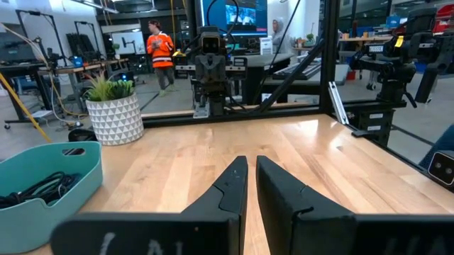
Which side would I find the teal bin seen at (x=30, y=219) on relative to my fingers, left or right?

To reach the teal bin seen at (x=30, y=219), the hand has to go left.

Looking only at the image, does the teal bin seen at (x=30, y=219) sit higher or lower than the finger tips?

The teal bin seen at (x=30, y=219) is lower in the image.

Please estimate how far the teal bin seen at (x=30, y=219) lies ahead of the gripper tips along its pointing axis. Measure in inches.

The forward offset of the teal bin seen at (x=30, y=219) from the gripper's fingertips along the gripper's pointing direction is 5.1 in.

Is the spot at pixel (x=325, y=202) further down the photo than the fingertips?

Yes.

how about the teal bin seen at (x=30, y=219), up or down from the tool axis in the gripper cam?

To point straight at the teal bin seen at (x=30, y=219), the robot's hand shifts in its camera picture down.

